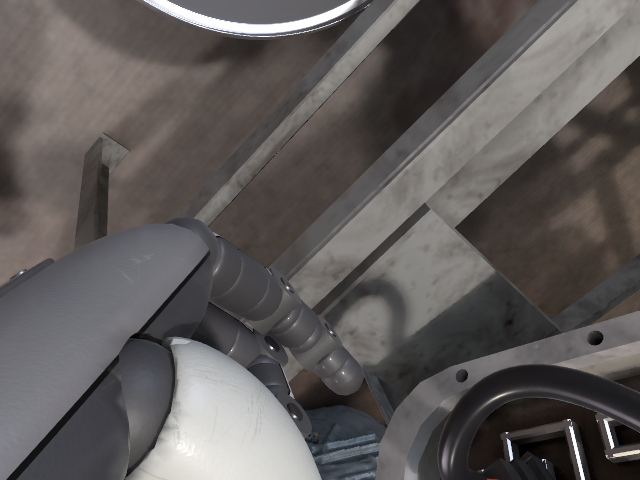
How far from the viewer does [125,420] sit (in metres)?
0.068

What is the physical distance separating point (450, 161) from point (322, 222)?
0.193ft

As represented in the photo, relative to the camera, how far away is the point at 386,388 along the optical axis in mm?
652

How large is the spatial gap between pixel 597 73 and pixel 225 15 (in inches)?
9.42

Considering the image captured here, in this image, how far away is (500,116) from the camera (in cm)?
21.9

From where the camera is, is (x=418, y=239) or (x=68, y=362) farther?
(x=418, y=239)

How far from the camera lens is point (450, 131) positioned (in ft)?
0.708

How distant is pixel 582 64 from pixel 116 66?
49.8cm

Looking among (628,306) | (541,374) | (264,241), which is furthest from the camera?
(628,306)

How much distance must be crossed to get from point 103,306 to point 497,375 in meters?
0.118

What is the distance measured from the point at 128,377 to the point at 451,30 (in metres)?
0.690

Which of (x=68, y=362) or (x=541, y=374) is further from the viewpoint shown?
(x=541, y=374)

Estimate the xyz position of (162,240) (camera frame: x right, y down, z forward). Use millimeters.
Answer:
(-28, 0, 100)

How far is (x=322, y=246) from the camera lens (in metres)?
0.231

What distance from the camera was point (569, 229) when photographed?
0.933m

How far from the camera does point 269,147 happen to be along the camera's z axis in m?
0.349

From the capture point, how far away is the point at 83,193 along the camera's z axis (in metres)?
0.548

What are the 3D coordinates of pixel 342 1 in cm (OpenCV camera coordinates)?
(1.5, -16.3, 38.2)

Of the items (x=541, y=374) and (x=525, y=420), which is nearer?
(x=541, y=374)

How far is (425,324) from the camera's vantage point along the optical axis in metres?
0.273

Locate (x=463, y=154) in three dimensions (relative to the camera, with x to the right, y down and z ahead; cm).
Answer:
(5.8, -3.4, 22.4)

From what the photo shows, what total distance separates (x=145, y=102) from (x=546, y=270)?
0.717 meters

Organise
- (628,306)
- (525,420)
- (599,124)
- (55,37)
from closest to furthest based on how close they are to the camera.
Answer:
(525,420) < (55,37) < (599,124) < (628,306)
